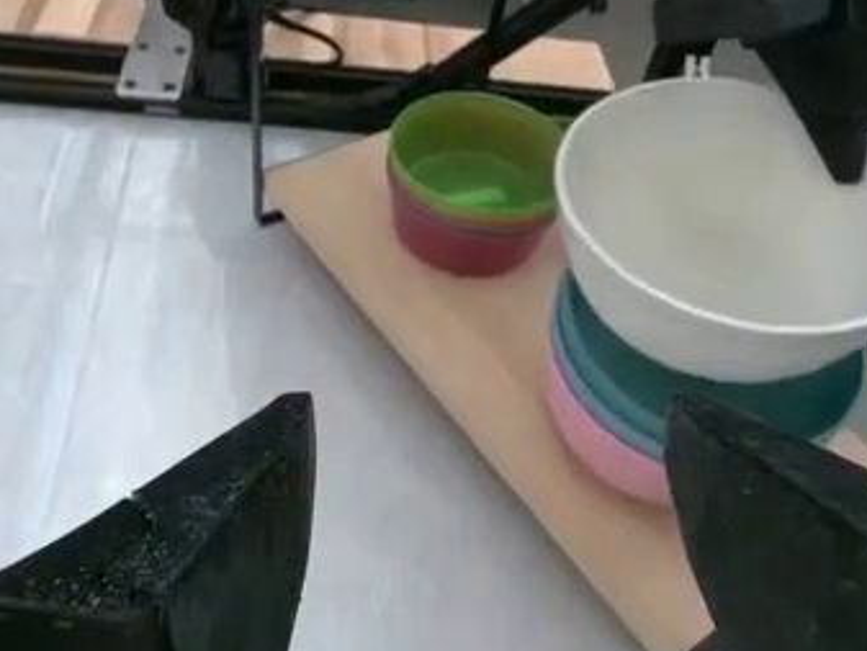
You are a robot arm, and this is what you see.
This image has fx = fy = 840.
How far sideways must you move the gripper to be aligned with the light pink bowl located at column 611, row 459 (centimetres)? right by 8.5
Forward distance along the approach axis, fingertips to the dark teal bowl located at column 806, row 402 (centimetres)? 24.6
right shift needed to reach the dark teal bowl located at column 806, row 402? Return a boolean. true
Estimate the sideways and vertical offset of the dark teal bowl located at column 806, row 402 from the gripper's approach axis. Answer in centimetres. right by 16.8 and down by 12.5
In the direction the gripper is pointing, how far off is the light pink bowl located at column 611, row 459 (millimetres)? 264
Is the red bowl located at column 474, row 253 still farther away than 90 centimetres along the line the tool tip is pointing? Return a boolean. false
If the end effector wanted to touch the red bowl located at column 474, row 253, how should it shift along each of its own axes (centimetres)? right by 2.5, down by 10.6 and forward by 41.2
